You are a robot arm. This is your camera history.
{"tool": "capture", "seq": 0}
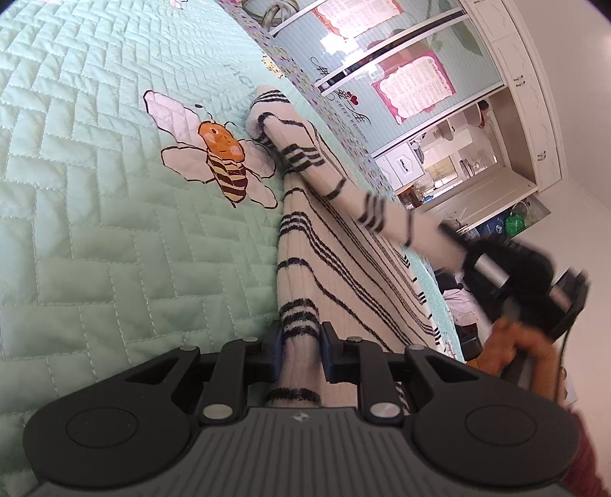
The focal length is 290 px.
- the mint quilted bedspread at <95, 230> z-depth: 8.6 cm
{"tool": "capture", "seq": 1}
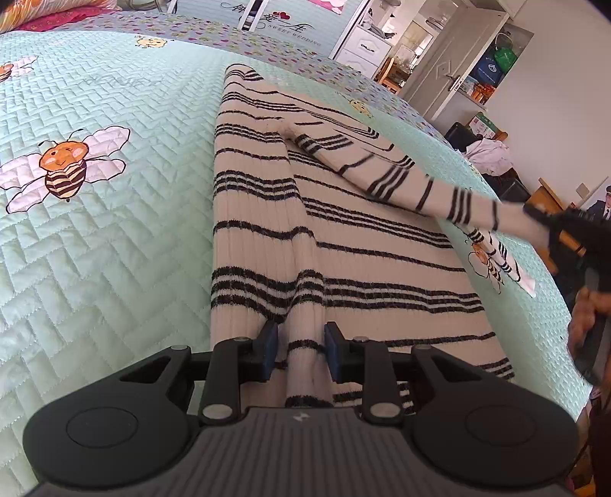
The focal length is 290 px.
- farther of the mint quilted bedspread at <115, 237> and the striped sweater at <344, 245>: The striped sweater
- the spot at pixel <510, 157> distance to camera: 160.3 cm
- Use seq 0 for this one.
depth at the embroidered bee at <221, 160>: 19.0 cm
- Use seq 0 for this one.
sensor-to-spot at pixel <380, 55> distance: 176.4 cm
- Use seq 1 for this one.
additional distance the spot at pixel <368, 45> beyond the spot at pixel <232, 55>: 124.8 cm
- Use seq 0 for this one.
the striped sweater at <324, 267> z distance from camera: 21.4 cm
